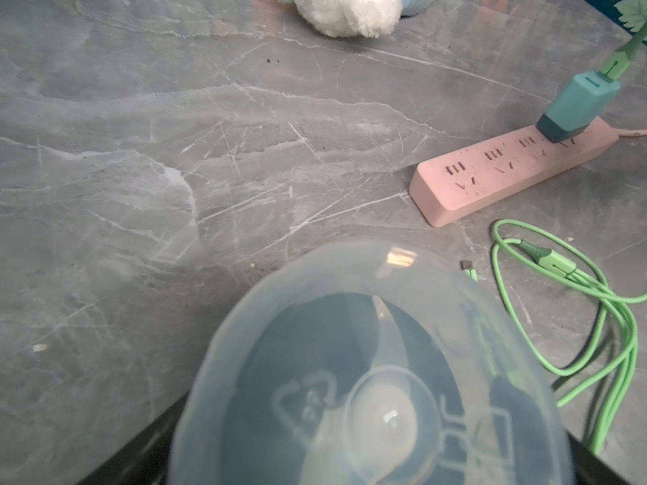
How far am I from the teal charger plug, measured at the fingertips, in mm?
around 269 mm
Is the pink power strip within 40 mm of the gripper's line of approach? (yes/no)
no
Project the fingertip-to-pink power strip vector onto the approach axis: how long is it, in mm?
around 146 mm
